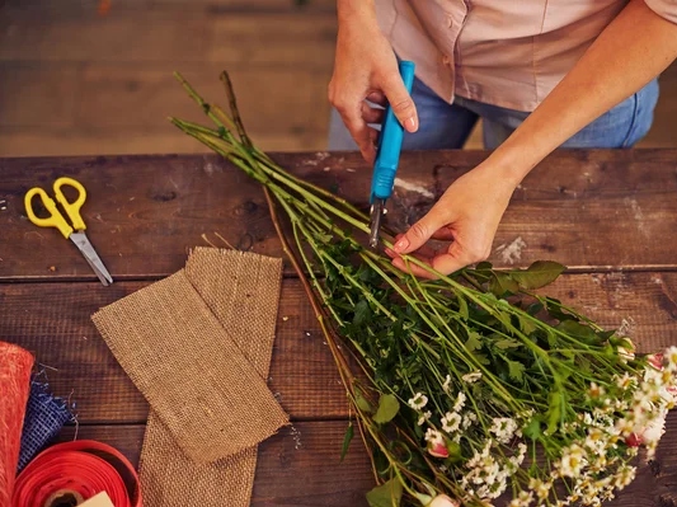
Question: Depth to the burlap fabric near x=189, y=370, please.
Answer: It's 0.961 meters away.

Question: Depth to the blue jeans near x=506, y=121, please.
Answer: It's 1.137 meters away.

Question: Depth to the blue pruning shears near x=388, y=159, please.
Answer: It's 0.934 meters away.

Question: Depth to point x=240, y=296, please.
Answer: It's 0.996 meters away.

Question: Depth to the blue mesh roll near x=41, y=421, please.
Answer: It's 0.908 meters away.

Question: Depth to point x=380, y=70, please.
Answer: It's 0.964 meters away.

